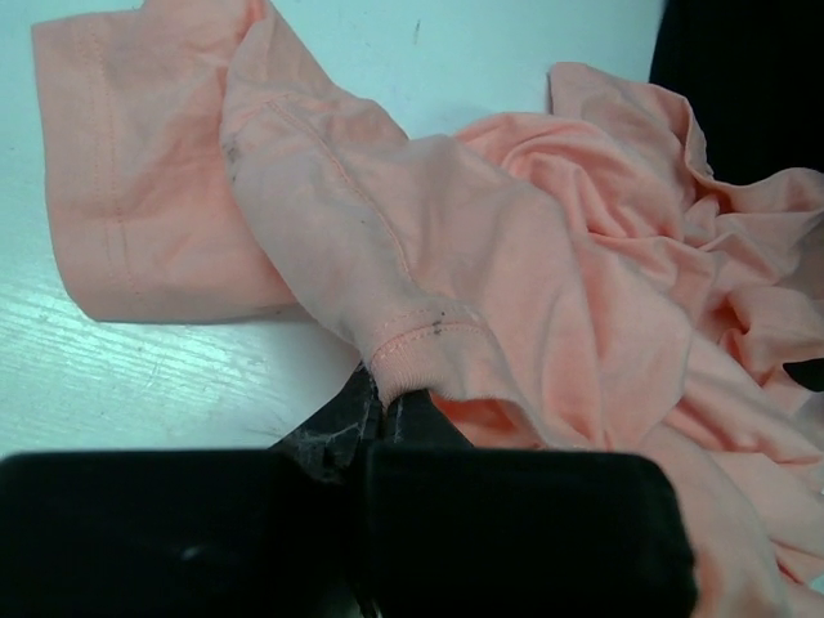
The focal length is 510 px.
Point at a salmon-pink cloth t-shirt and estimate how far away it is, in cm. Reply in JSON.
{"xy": [554, 271], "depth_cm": 19.5}
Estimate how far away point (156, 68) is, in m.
0.212
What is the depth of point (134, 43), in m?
0.211
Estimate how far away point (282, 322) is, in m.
0.228
